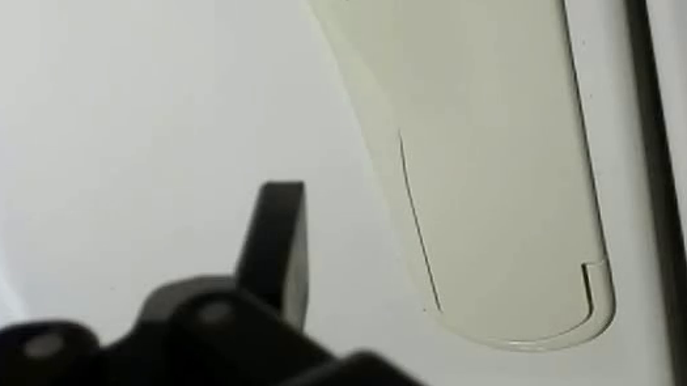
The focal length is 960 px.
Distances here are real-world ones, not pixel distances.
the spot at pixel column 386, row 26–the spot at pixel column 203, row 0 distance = 10.8 cm.
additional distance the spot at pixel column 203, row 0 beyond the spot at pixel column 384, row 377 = 43.7 cm.
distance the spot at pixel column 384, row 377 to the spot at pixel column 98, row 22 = 50.3 cm.
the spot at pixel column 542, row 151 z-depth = 52.1 cm.
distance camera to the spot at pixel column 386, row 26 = 50.5 cm.
